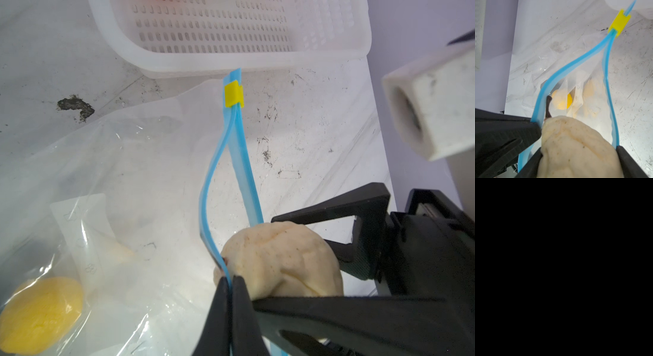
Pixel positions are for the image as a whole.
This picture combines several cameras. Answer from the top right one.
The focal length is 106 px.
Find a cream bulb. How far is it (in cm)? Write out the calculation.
Position in the image: (578, 147)
Opposite edges: (541, 152), (616, 152)
Size in the image = 616 - 541 = 75 px
Actual size ≈ 5.6 cm
Distance from the camera = focal length · actual size / size in the image = 106 · 5.6 / 75 = 7.9 cm
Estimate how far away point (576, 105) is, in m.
0.292
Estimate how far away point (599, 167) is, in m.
0.066
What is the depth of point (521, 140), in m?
0.086
